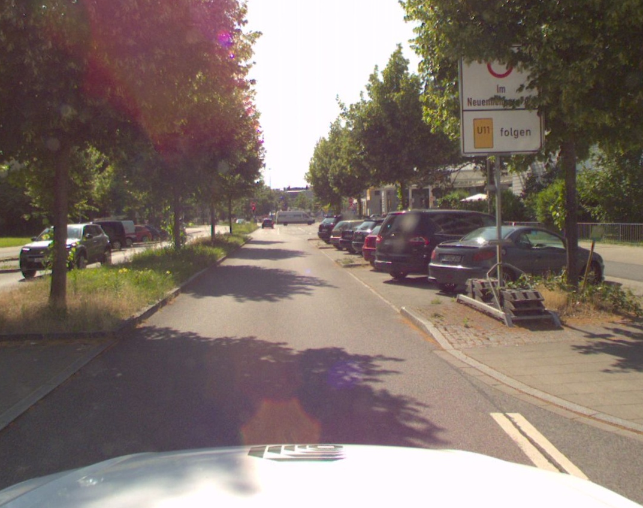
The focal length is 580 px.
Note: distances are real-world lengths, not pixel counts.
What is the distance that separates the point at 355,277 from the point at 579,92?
283 inches

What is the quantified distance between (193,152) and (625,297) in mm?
13091

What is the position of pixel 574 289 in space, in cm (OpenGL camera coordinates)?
(363, -49, -871)

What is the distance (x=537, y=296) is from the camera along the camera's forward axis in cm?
805

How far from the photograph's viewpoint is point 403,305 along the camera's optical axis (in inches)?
360

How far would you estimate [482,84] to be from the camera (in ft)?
28.2

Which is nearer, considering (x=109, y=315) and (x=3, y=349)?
(x=3, y=349)

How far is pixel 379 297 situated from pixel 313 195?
32459 mm

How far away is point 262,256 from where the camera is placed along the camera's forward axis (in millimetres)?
22326

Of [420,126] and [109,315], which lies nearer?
[109,315]

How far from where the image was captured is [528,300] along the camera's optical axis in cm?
801

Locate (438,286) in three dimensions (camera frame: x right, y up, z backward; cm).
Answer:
(240, -65, -1235)

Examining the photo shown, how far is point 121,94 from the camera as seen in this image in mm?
7462

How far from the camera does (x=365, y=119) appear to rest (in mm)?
19523

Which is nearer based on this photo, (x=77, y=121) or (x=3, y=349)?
(x=3, y=349)

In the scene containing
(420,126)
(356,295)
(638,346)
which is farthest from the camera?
(420,126)

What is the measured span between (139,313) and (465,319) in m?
4.63

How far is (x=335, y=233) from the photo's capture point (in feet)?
91.5

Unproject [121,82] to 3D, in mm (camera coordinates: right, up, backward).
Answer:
(-2798, 2348, -7783)

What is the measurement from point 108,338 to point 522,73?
684 cm

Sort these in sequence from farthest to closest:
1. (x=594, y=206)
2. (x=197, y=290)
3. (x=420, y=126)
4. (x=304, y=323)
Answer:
(x=594, y=206) > (x=420, y=126) > (x=197, y=290) > (x=304, y=323)

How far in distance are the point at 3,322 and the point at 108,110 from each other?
3149 millimetres

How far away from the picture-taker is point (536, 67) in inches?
338
